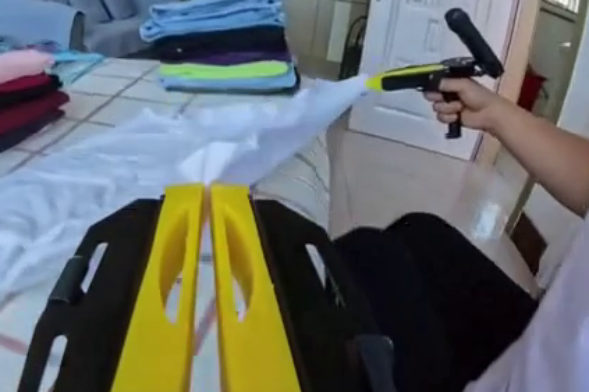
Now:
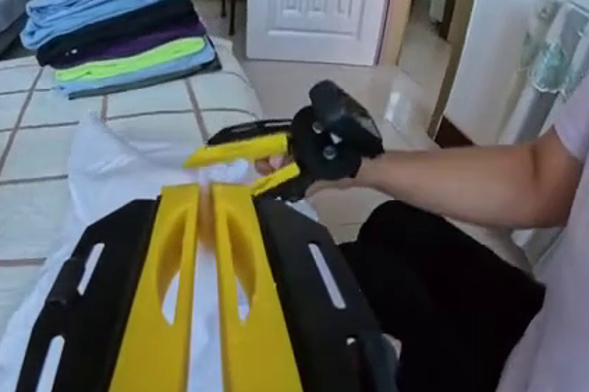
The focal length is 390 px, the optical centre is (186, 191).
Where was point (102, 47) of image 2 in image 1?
[202, 54]
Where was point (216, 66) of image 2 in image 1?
[294, 91]
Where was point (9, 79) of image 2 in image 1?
[123, 69]
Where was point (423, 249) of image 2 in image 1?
[428, 247]
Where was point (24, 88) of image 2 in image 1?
[133, 76]
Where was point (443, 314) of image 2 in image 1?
[429, 299]
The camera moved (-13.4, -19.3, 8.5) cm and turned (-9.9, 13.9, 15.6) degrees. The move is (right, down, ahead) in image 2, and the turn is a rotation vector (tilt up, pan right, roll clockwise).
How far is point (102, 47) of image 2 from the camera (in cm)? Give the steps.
In image 1: (202, 54)
Lens distortion: too large to triangulate
Depth: about 87.0 cm
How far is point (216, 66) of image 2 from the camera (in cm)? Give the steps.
In image 1: (294, 91)
Lens distortion: small
Without the rotation = (294, 91) rotated by (9.9, -13.9, -15.6) degrees = (160, 6)
Disparity in y = 6 - 66 = -60 px
Pixels from centre = 6 - 191 = -185 px
Depth = (focal length * move down - pixels from centre * move ahead) / disparity = (390 * (-19.3) - (-185) * 8.5) / (-60) = (-7527 - (-1572.5)) / (-60) = -5954.5 / (-60) = 99.2 cm
